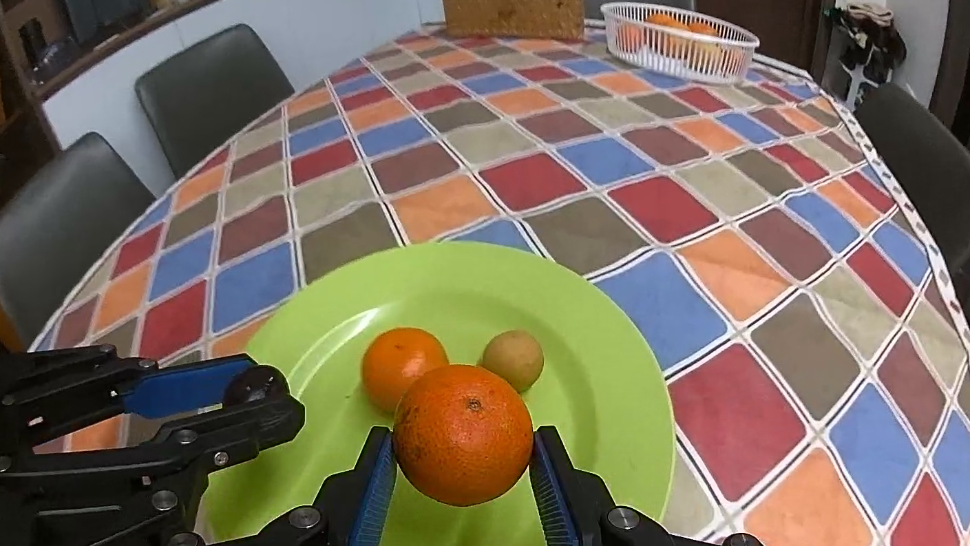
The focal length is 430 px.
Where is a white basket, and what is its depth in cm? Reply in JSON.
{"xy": [718, 58], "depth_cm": 44.0}
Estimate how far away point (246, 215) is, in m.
0.341
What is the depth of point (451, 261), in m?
0.236
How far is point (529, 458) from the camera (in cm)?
11.4
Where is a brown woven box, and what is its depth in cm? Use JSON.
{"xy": [523, 11], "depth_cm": 58.4}
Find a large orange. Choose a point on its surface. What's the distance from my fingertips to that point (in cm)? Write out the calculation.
Where the fingertips would meet: pixel (466, 439), depth ≈ 12.9 cm
Large orange: pixel (462, 437), depth ≈ 10.6 cm
Ahead = object depth − fingertip depth = 10.6 − 12.9 = -2.3 cm
Right of the fingertips ≈ -0.1 cm
Down from the fingertips ≈ -0.7 cm
Total distance = √(ahead² + right² + down²) = √((-2.3)² + (-0.1)² + (-0.7)²) = 2.4 cm
